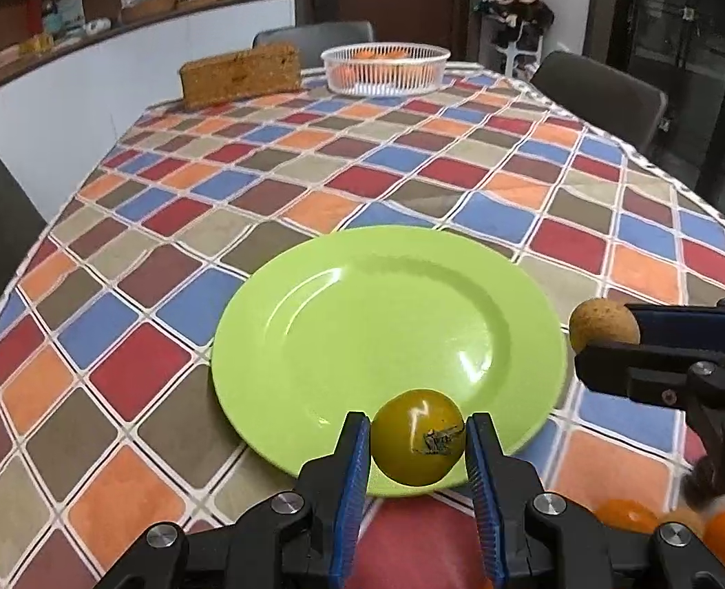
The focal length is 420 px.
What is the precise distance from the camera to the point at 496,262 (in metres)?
0.305

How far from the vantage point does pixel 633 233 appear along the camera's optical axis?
1.209 feet

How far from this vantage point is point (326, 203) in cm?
42.3

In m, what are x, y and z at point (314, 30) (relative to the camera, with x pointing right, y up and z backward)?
(-0.166, 0.782, -1.082)

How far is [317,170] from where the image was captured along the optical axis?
488 millimetres

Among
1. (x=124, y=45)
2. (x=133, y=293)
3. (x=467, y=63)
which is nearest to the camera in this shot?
(x=133, y=293)

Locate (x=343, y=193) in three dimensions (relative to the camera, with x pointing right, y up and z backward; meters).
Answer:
(-0.021, 0.106, -0.438)

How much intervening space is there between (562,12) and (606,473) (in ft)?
7.184

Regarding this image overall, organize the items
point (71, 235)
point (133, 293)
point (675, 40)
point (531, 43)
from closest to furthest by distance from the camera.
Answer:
point (133, 293) < point (71, 235) < point (675, 40) < point (531, 43)

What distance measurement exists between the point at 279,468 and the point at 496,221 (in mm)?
298

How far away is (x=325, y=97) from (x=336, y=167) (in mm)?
360

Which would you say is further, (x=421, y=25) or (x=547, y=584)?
(x=421, y=25)

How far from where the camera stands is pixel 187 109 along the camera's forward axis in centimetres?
80.9

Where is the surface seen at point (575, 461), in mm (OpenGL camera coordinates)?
(116, -92, -199)

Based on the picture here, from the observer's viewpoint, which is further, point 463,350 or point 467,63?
point 467,63

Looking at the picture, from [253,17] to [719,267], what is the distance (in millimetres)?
1865

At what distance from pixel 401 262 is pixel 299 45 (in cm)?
104.0

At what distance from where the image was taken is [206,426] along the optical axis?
0.235 metres

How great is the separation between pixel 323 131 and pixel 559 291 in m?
0.432

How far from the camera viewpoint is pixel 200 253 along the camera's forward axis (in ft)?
1.226

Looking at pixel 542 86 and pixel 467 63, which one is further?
pixel 467 63

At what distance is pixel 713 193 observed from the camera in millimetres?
1098

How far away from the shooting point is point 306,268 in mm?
316
